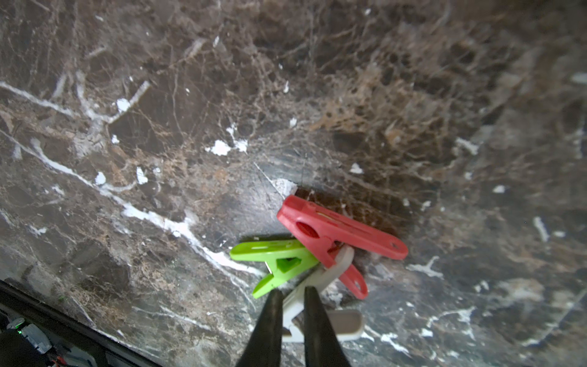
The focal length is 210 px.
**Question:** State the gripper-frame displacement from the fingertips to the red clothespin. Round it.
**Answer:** The move is 1 centimeter right, 3 centimeters up and 1 centimeter forward.

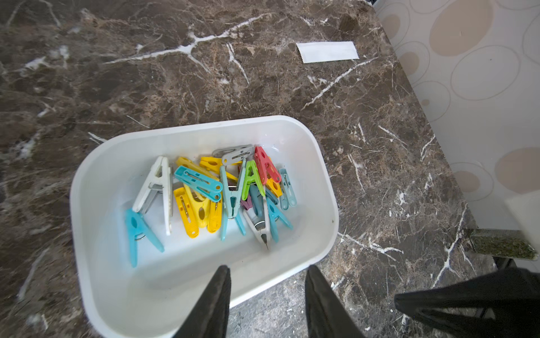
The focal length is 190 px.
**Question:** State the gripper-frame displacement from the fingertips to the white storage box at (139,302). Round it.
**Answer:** The move is 12 centimeters left, 10 centimeters down and 4 centimeters forward.

